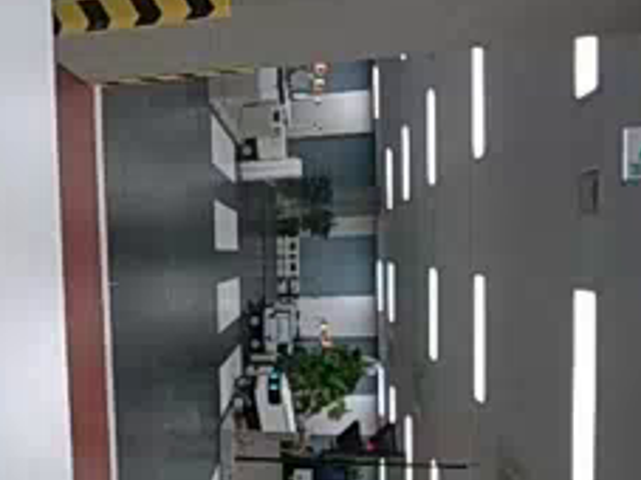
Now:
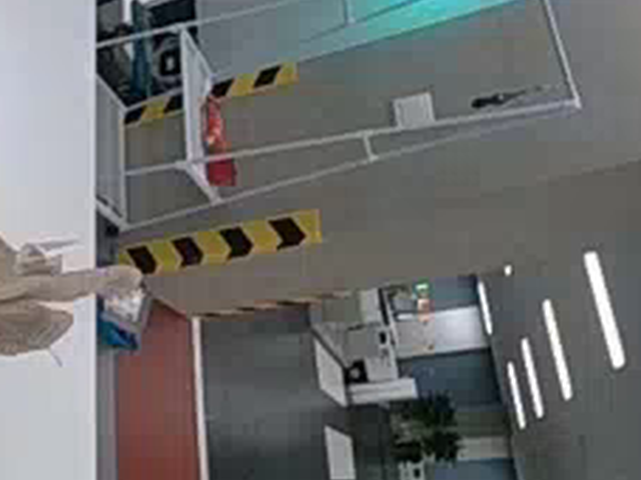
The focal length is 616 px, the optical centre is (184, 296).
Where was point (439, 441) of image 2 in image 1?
[315, 218]
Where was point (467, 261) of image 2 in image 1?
[363, 46]
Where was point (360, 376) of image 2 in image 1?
[251, 154]
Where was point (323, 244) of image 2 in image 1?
[231, 17]
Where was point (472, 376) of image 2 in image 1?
[354, 160]
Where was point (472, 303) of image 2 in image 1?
[365, 87]
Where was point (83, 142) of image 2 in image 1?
out of view
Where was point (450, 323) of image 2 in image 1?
[341, 106]
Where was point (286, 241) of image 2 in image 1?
[195, 11]
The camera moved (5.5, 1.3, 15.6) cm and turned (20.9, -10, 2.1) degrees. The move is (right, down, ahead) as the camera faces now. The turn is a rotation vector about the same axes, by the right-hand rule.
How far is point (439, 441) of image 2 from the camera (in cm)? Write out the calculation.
Same point in image 1: (315, 218)
Lens distortion: small
Without the rotation = (315, 218) rotated by (-20.9, 10, -2.1) degrees = (439, 441)
Parallax in x = 439 − 439 = 0 px, too small to triangulate
Estimated depth ≈ 1236.1 cm
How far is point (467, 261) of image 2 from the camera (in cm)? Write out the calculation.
Same point in image 1: (363, 46)
Lens distortion: small
Without the rotation = (363, 46) rotated by (-20.9, 10, -2.1) degrees = (463, 268)
Parallax in y = 268 − 261 = 7 px, too small to triangulate
Estimated depth ≈ 245.4 cm
